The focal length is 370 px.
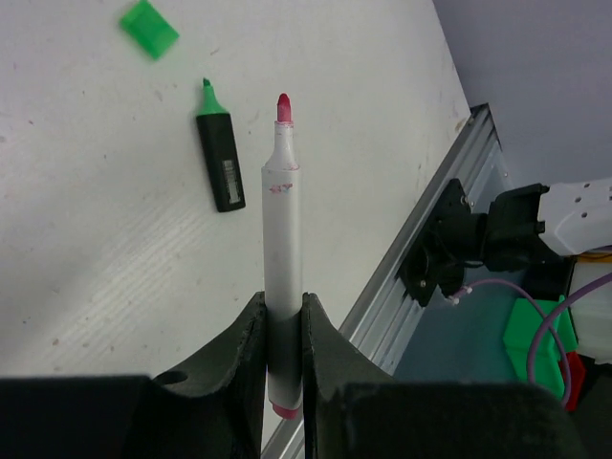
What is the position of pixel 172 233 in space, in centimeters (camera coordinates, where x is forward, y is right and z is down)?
(26.6, -9.9, 0.1)

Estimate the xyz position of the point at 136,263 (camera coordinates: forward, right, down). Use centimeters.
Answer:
(24.8, -11.7, 2.1)

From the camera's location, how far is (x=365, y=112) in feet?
1.390

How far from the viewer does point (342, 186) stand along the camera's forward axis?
394mm

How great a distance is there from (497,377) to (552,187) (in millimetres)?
436

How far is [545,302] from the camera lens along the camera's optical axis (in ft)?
2.250

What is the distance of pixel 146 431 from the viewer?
0.035m

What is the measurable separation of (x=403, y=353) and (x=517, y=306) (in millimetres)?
382

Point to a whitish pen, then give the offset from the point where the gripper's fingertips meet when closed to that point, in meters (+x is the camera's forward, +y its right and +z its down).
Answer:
(282,230), offset (-0.039, 0.000, -0.025)

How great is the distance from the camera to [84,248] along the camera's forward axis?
22.6 centimetres

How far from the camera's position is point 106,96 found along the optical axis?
23.6 centimetres

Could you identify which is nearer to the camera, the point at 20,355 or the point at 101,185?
the point at 20,355

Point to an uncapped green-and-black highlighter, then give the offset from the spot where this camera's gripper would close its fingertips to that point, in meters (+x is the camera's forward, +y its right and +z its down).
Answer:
(218,158), offset (0.129, -0.061, -0.080)

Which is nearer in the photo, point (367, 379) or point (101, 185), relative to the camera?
point (367, 379)

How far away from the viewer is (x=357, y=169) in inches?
16.22

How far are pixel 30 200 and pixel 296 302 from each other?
0.183 meters

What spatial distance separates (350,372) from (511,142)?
73.0 cm

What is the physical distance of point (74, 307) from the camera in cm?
22.2

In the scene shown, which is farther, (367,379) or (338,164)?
(338,164)
